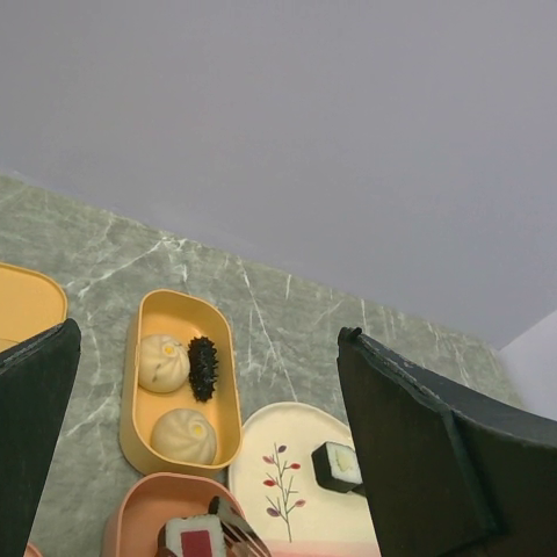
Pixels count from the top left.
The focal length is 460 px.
I'm aiming for the plate at (302, 519): left or right from here?
Right.
What forward distance along the gripper's pointing direction separates the fingertips from the plate at (302, 519)?
1.5 centimeters.
